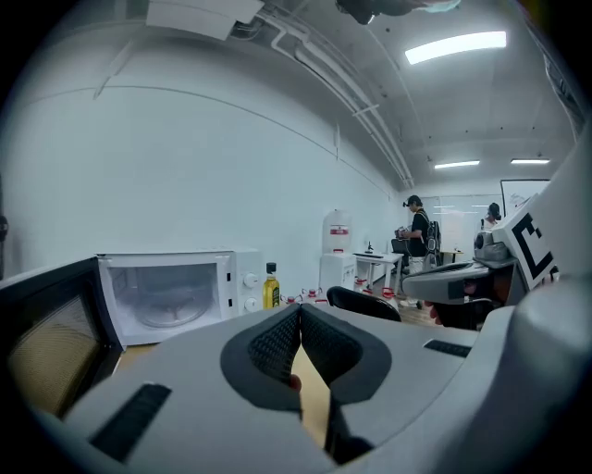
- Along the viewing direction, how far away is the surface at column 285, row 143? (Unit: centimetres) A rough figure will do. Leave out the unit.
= 121
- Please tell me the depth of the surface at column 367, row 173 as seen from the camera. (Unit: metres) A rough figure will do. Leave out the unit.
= 2.48
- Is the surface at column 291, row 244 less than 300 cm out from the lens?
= yes
